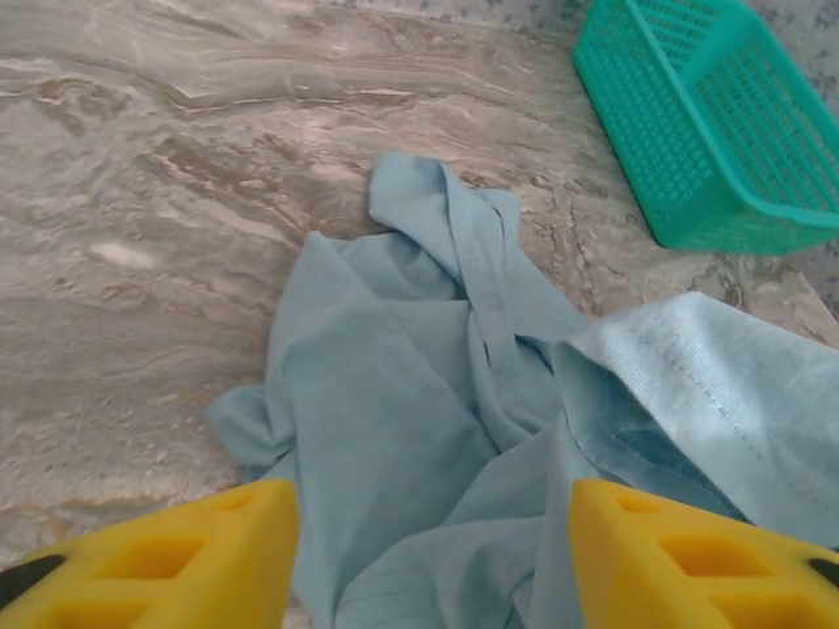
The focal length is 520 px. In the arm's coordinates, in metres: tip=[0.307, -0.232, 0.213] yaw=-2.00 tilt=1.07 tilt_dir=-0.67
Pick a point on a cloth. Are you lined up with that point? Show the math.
Cloth: pixel (438, 399)
Spot straight below the gripper: (275, 590)
Error right in the picture ~ 0.070 m
Error up in the picture ~ 0.096 m
Picture right, in the arm's axes = (cos(yaw), sin(yaw)) = (cos(-2.00), sin(-2.00)) = (-0.416, -0.909)
Picture up, in the arm's axes = (-sin(yaw), cos(yaw)) = (0.909, -0.416)
Move = error right * picture right + error up * picture up = 0.070 * (-0.416, -0.909) + 0.096 * (0.909, -0.416) = (0.058, -0.104) m
Goal = tip + move = (0.307, -0.232) + (0.058, -0.104) = (0.365, -0.336) m
Length of the move = sqrt(0.058**2 + (-0.104)**2) = 0.119 m
Lined up (within 0.02 m)? 0.119 >= 0.02, so no
